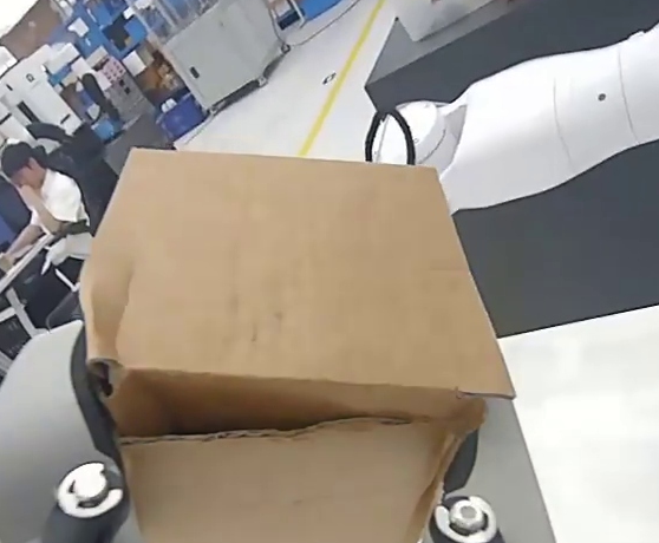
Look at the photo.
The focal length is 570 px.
For point (598, 250) and the carton seen at (286, 315), how much farther from the camera is the first (cm)? Digits only.
Answer: 121.4
camera-to-point (12, 103) minus camera-to-point (32, 484) (cm)? Digits only.
Answer: 421.4
In the actual world, the carton seen at (286, 315) is how far from point (89, 168) (cm)? Digits only.
Answer: 472.0
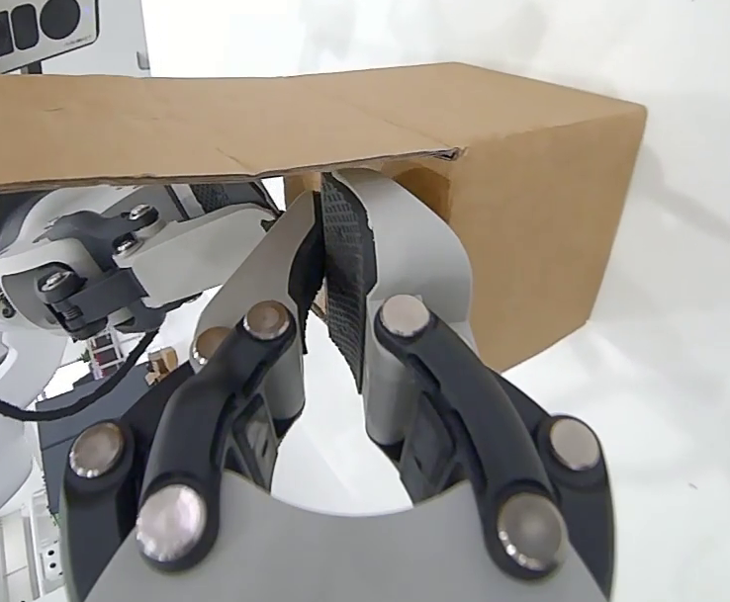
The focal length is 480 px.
For point (684, 453) and point (271, 105), how much farther from the camera is the first (cm)? Digits only.
Answer: 6.2
In the actual world, the carton seen at (530, 190) is how far from point (513, 423) (cm)? Digits only.
Answer: 6.2
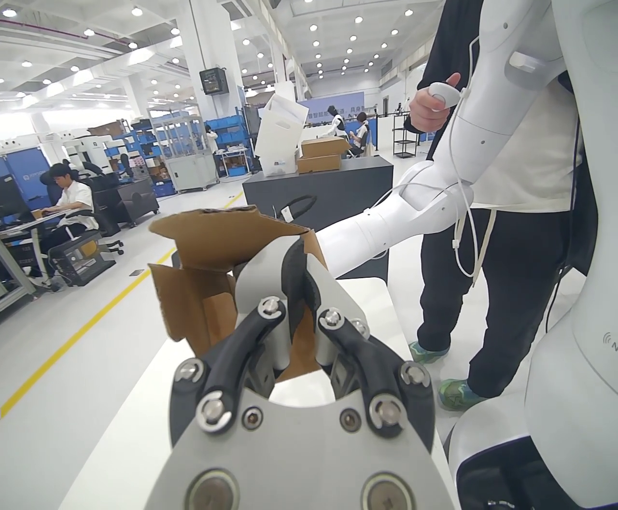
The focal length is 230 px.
For point (414, 278) and the grey metal plate seen at (299, 449), how much farther from the camera is the first (cm)? Digits only.
Answer: 169.0
In the actual world, the grey metal plate seen at (299, 449) is how far from point (93, 306) (cm)? Digits only.
Answer: 265.2
